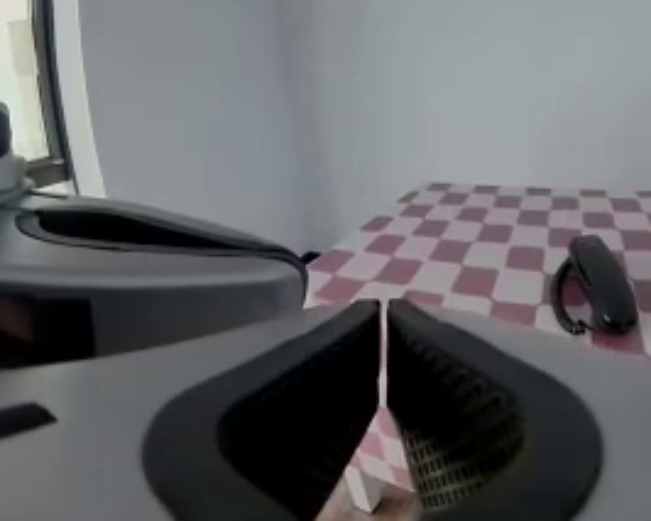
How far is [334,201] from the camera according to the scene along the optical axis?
76.06 inches

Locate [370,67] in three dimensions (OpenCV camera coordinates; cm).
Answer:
(18.7, -83.3, 145.7)

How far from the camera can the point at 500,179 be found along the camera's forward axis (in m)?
1.403

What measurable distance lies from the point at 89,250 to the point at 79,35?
127.9cm

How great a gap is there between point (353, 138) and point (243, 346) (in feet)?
5.603

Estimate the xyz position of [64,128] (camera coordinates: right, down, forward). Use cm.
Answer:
(-96.8, -40.1, 118.7)

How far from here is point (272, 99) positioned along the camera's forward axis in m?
1.678

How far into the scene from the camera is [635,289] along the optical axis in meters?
0.456

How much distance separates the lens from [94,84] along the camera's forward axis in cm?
102.2

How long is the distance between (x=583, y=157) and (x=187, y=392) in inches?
60.62

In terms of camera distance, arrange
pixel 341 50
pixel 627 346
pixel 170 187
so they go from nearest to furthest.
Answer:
1. pixel 627 346
2. pixel 170 187
3. pixel 341 50

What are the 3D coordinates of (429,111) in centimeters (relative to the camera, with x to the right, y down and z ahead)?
(43.4, -60.7, 141.9)

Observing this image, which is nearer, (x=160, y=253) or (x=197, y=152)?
(x=160, y=253)

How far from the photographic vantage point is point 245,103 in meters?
1.559

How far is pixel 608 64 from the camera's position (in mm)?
957

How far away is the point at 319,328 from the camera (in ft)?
0.326

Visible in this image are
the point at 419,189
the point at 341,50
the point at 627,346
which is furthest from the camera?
the point at 341,50

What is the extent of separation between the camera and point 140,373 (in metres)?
0.073

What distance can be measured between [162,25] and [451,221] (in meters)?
1.210

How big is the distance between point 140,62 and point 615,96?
5.695ft

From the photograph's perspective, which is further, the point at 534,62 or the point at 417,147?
the point at 417,147

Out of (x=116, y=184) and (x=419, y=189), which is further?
(x=116, y=184)

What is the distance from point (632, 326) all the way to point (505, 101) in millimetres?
1140
